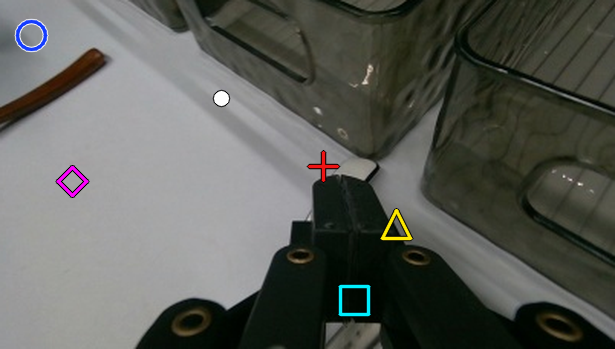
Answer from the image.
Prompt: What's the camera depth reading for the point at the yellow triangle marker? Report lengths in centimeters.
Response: 14.1 cm

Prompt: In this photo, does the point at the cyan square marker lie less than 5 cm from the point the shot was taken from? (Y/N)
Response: N

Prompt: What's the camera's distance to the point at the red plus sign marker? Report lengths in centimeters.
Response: 16.1 cm

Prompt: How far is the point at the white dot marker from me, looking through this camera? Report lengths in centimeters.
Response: 19.4 cm

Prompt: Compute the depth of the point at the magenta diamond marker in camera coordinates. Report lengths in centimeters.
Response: 17.7 cm

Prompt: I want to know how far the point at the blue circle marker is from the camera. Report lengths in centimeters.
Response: 26.0 cm

